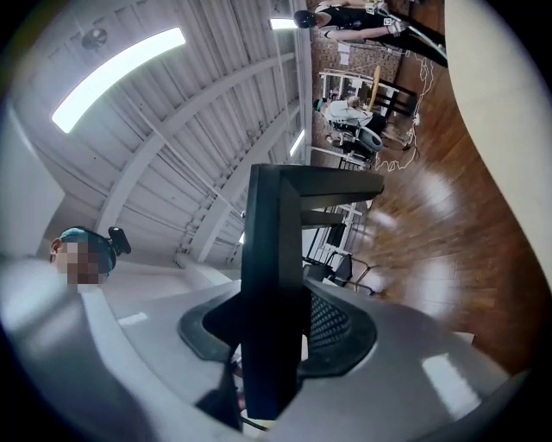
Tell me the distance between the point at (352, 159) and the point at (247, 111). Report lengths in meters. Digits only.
4.26
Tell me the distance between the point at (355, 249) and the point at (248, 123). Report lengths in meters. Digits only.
3.60
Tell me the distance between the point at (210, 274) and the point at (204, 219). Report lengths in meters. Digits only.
1.00
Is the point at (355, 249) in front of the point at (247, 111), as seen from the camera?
nope
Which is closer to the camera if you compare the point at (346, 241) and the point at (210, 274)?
point at (210, 274)
